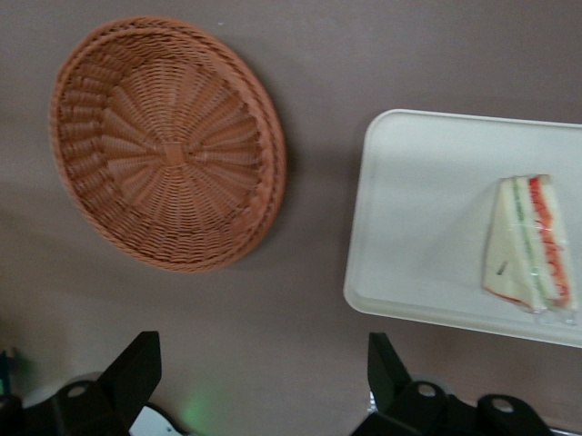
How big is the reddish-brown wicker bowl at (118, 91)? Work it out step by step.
Actual span ≈ 28.9 cm
Edge pixels: (87, 35), (249, 251)
Span in the image = √((249 - 87)² + (251 - 35)²) = 270 px
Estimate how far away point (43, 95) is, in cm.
46.5
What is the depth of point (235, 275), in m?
0.510
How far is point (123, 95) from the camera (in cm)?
43.1
